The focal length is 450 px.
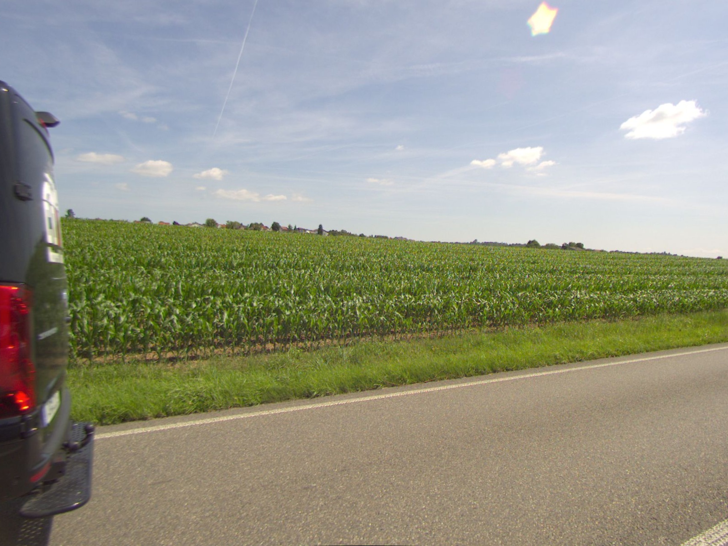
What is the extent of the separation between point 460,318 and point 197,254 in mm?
10767

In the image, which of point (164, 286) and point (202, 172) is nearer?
point (164, 286)

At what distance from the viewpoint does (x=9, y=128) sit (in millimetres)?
2001

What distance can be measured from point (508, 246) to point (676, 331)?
41352 millimetres

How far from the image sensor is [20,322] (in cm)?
195

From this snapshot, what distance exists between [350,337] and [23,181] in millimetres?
7952

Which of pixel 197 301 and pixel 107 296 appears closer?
pixel 107 296

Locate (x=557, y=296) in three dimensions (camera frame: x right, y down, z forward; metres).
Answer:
(6.41, 0.77, 14.80)

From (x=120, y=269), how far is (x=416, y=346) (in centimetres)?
788

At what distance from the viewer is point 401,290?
13.3 meters

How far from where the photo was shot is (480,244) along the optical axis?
1928 inches

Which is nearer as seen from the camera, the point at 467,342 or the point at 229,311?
the point at 229,311

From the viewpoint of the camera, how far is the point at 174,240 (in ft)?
7.61

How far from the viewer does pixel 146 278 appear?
2.23 m

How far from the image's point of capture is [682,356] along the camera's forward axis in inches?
340

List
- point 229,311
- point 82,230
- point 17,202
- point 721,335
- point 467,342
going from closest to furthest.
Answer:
point 17,202 → point 82,230 → point 229,311 → point 467,342 → point 721,335

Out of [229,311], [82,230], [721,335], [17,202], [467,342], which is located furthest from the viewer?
[721,335]

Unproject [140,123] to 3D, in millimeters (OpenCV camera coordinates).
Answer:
(-1106, -714, 2241)

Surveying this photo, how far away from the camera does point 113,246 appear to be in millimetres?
2152

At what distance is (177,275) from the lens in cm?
228

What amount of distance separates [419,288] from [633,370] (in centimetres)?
697

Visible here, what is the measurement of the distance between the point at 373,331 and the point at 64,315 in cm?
820

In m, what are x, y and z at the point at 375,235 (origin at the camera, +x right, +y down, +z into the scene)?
(1.20, -3.84, 48.19)
